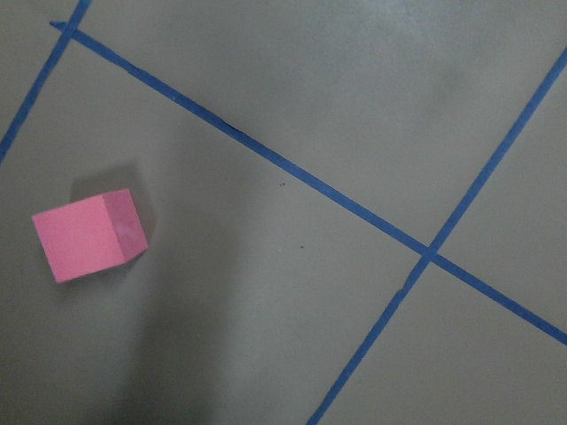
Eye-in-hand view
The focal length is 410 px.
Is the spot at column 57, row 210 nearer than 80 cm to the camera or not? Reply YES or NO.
YES.

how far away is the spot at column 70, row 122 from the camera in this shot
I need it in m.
0.384

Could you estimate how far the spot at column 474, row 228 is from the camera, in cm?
39.8

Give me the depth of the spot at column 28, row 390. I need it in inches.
16.4

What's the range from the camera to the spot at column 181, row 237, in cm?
39.8

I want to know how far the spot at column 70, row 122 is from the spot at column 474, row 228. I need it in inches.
15.7

